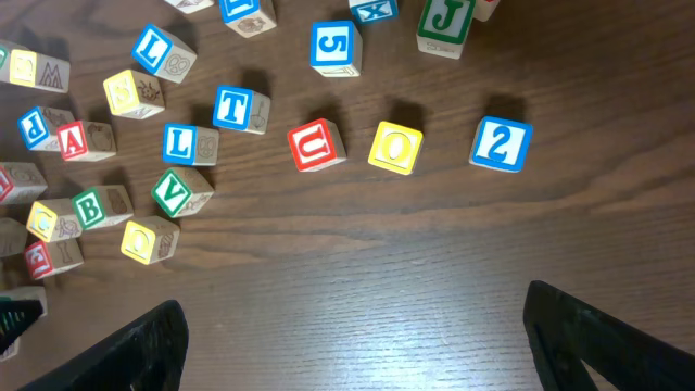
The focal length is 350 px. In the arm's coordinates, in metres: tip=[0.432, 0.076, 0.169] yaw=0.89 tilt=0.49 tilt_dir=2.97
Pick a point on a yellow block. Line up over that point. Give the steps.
Yellow block: pixel (396, 144)
Going straight down, the gripper lands at: (404, 238)
Gap right in the picture ≈ -0.002 m
Gap up in the picture ≈ 0.066 m
Picture right, in the arm's axes = (cos(yaw), sin(yaw)) = (cos(0.89), sin(0.89)) = (0.629, 0.777)
Picture up, in the arm's axes = (-sin(yaw), cos(yaw)) = (-0.777, 0.629)
Move = gap right × picture right + gap up × picture up = -0.002 × (0.629, 0.777) + 0.066 × (-0.777, 0.629) = (-0.053, 0.040) m
Goal = tip + move = (0.432, 0.076) + (-0.053, 0.040) = (0.379, 0.116) m
Distance to move = √((-0.053)² + 0.040²) = 0.066 m
Lined up to begin with (within 0.02 m)? 0.066 ≥ 0.02, so no
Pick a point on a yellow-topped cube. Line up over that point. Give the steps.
Yellow-topped cube: pixel (131, 87)
Going straight down, the gripper lands at: (404, 238)
Gap right in the picture ≈ -0.215 m
Gap up in the picture ≈ 0.119 m
Picture right, in the arm's axes = (cos(yaw), sin(yaw)) = (cos(0.89), sin(0.89)) = (0.629, 0.777)
Picture up, in the arm's axes = (-sin(yaw), cos(yaw)) = (-0.777, 0.629)
Move = gap right × picture right + gap up × picture up = -0.215 × (0.629, 0.777) + 0.119 × (-0.777, 0.629) = (-0.228, -0.092) m
Goal = tip + move = (0.432, 0.076) + (-0.228, -0.092) = (0.204, -0.016) m
Distance to move = √((-0.228)² + (-0.092)²) = 0.246 m
Lined up to begin with (within 0.02 m)? 0.246 ≥ 0.02, so no
